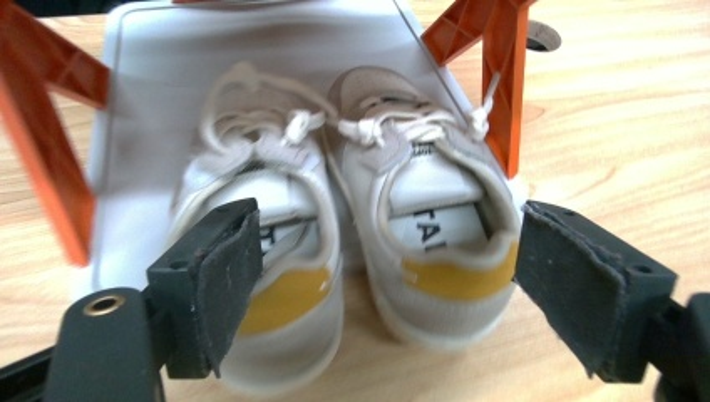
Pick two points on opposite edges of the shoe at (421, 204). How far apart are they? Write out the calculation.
Actual size: about 6.2 cm
Endpoints: (355, 220), (502, 185)
Apparent size = sqrt((502 - 355)^2 + (220 - 185)^2) = 151 px
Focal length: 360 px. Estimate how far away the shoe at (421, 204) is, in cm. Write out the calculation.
Distance from the camera = focal length * actual size / apparent size = 360 * 6.2 / 151 = 14.8 cm
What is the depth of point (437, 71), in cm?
27.1
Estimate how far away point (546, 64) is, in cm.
30.3
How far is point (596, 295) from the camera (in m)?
0.07
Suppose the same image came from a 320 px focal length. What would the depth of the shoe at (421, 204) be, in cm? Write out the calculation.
Distance from the camera = focal length * actual size / apparent size = 320 * 6.2 / 151 = 13.1 cm
